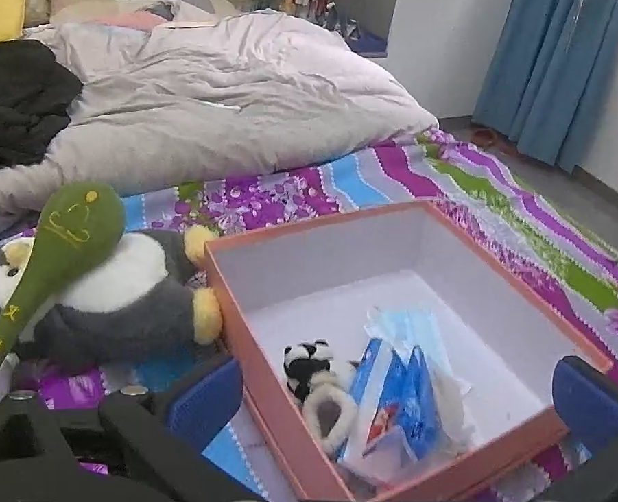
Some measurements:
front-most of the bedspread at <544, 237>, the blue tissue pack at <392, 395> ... blue tissue pack
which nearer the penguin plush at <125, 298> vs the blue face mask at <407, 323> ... penguin plush
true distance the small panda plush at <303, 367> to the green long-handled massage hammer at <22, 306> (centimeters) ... 30
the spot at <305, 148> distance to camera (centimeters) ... 91
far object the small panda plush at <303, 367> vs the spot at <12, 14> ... spot at <12, 14>
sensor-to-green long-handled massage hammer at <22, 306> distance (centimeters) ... 47
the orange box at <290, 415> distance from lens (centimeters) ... 40
